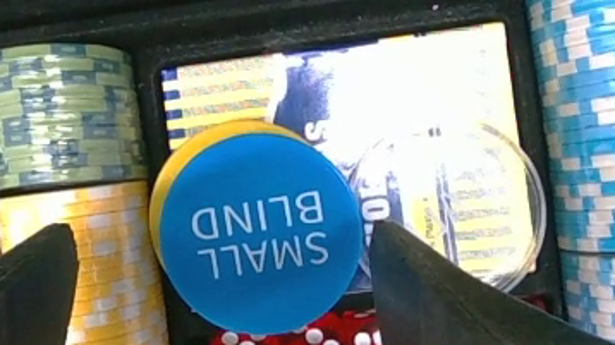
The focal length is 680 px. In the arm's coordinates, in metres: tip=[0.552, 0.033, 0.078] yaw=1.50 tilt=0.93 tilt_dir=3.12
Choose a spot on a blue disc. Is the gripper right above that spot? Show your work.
Blue disc: at (263, 229)
Spot straight below the gripper: (225, 238)
Offset right in the image ≈ 0.008 m
Offset up in the image ≈ 0.002 m
Image right, in the arm's axes = (cos(yaw), sin(yaw)) = (cos(1.50), sin(1.50)) = (0.071, 0.997)
Image up, in the arm's axes = (-sin(yaw), cos(yaw)) = (-0.997, 0.071)
Move = offset right * image right + offset up * image up = 0.008 * (0.071, 0.997) + 0.002 * (-0.997, 0.071) = (-0.001, 0.008) m
New position = tip + move = (0.552, 0.033) + (-0.001, 0.008) = (0.551, 0.041) m
Distance to move = sqrt((-0.001)^2 + 0.008^2) = 0.008 m
Lined up (within 0.02 m)? 0.008 < 0.02, so yes
